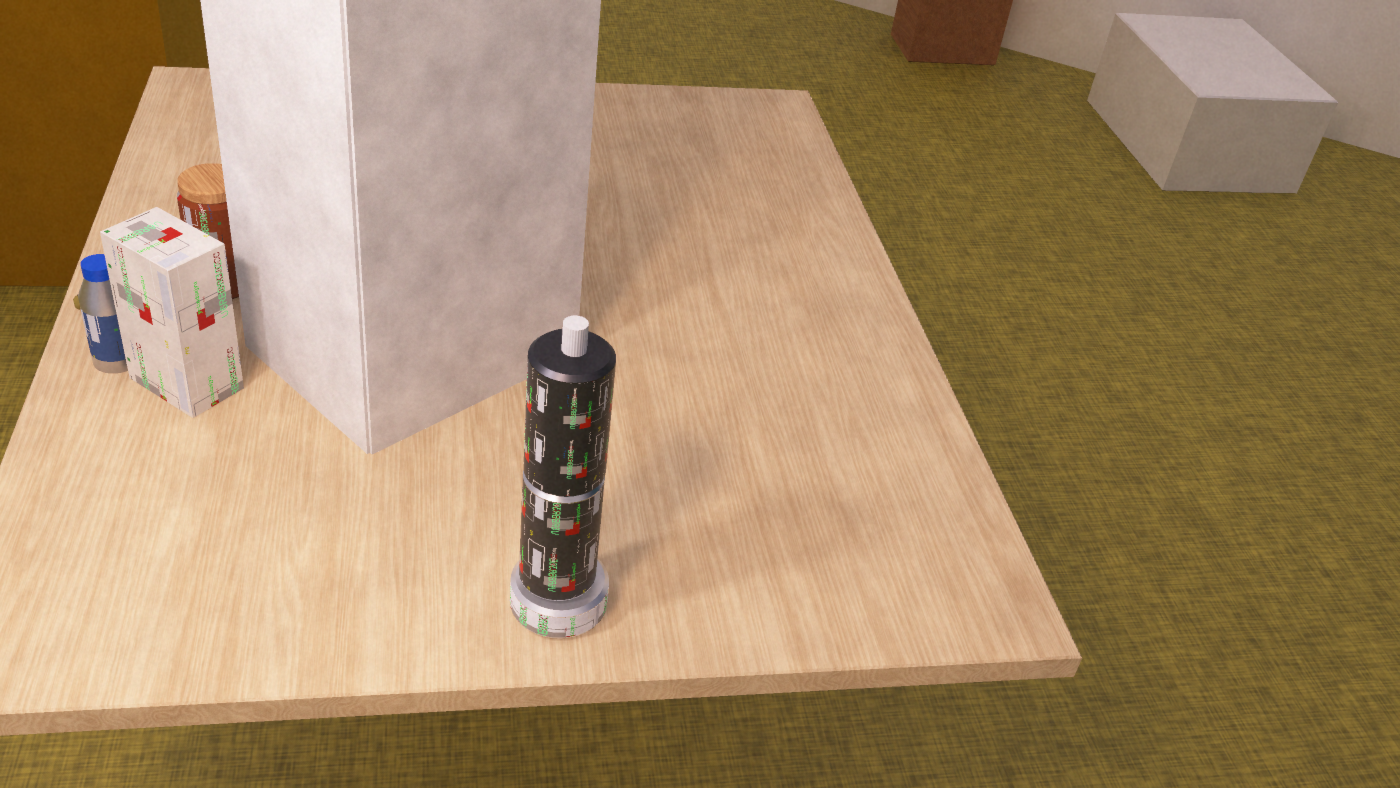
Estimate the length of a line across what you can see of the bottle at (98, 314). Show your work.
Physical size: about 12.4 cm
Edges: (87, 256), (111, 373)
Size in pixels = sqrt((111 - 87)^2 + (373 - 256)^2) = 119 px
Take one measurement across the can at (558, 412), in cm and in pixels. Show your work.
Physical size: about 6.3 cm
Edges: (526, 410), (610, 416)
Size in pixels = sqrt((610 - 526)^2 + (416 - 410)^2) = 84 px
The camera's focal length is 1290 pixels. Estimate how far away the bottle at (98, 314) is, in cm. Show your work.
Depth = focal length * physical size / size in pixels = 1290 * 12.4 / 119 = 134.4 cm
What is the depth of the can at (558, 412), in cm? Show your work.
Depth = focal length * physical size / size in pixels = 1290 * 6.3 / 84 = 96.8 cm
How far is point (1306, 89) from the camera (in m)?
3.276
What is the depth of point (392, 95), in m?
1.054
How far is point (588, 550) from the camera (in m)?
1.067
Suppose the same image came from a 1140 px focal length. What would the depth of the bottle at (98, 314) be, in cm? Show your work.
Depth = focal length * physical size / size in pixels = 1140 * 12.4 / 119 = 118.8 cm
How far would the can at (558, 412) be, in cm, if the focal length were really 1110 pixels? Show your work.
Depth = focal length * physical size / size in pixels = 1110 * 6.3 / 84 = 83.2 cm
